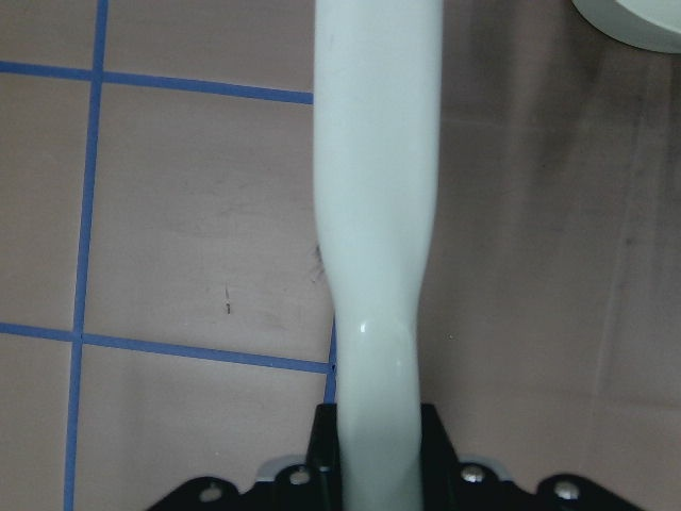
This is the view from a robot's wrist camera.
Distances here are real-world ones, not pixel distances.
d(point (478, 379), point (535, 483)): 11.3 cm
point (657, 62) distance to camera: 42.1 cm
point (478, 379) depth: 45.0 cm
camera range to point (535, 483): 45.5 cm
point (535, 286) camera depth: 44.0 cm
